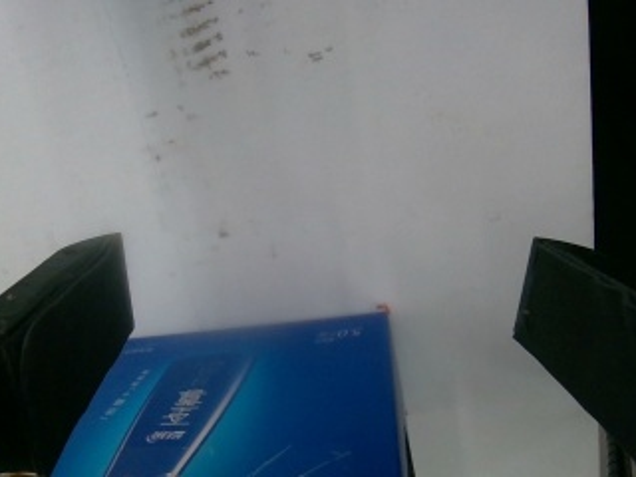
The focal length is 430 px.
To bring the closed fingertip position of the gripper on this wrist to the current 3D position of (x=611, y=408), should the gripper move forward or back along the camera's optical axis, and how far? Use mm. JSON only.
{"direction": "back", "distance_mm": 38}

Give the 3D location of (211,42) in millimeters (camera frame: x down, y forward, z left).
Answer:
(-135, 292, 74)

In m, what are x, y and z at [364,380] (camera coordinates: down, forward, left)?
(0.083, 0.255, -0.027)

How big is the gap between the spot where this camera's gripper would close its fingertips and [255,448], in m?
0.143

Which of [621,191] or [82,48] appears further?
[621,191]

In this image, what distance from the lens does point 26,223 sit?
1.142 feet

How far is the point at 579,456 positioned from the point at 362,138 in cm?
30.5

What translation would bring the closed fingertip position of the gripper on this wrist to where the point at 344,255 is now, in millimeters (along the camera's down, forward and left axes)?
(5, 214, -20)

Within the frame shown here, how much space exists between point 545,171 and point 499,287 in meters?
0.086

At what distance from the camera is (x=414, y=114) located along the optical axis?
29.5 cm

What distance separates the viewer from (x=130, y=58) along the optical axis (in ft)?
0.985

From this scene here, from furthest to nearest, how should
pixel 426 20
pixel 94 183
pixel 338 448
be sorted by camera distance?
pixel 94 183 > pixel 426 20 > pixel 338 448

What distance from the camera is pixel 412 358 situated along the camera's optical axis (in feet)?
1.142

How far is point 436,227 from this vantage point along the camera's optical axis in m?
0.316

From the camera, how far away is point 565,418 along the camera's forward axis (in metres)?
0.351

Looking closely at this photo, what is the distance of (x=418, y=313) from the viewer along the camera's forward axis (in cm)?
33.6

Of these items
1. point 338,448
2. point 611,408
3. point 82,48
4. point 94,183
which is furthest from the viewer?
point 94,183

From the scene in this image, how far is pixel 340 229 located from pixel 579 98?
0.172m

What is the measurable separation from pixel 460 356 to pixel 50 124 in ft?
1.207

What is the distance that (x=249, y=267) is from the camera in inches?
13.33

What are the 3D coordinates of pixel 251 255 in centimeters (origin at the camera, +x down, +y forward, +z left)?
(1.3, 33.5, 5.3)

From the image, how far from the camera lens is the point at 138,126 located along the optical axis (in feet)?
1.031

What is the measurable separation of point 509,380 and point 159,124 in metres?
0.331

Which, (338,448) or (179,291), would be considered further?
(179,291)

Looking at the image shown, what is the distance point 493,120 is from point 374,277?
13.4 cm

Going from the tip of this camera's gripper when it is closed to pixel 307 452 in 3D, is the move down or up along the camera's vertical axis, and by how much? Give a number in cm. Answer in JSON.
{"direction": "down", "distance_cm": 9.4}

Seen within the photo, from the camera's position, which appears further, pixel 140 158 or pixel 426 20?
pixel 140 158
